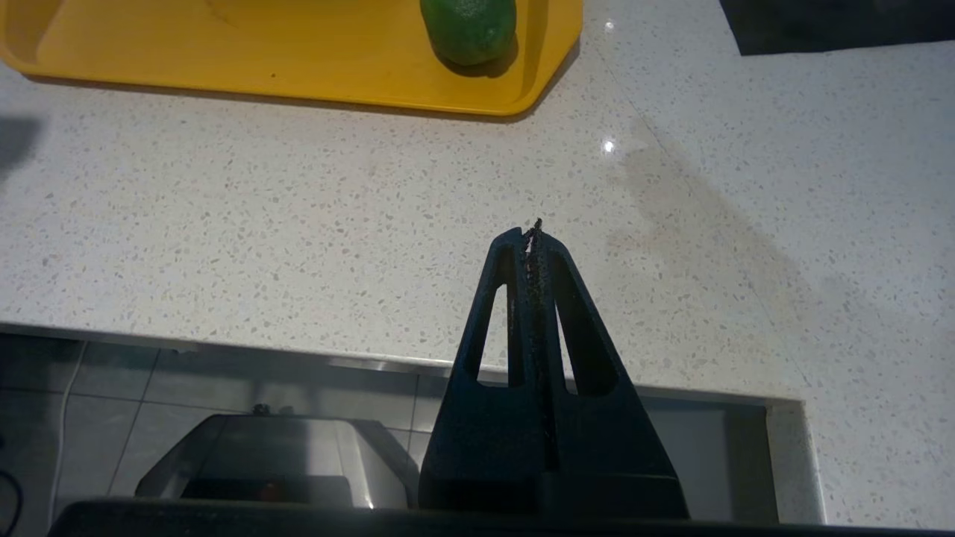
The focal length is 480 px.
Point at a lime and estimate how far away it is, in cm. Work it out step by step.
Pixel: (469, 26)
Opposite edges: (427, 32), (514, 32)
Size in the image = 514 - 427 = 87 px
Actual size ~ 5.8 cm
Depth = focal length * actual size / size in the image = 480 * 5.8 / 87 = 32.0 cm
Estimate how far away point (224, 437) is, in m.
0.83
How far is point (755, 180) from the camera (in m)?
0.33
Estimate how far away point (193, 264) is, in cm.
29.3
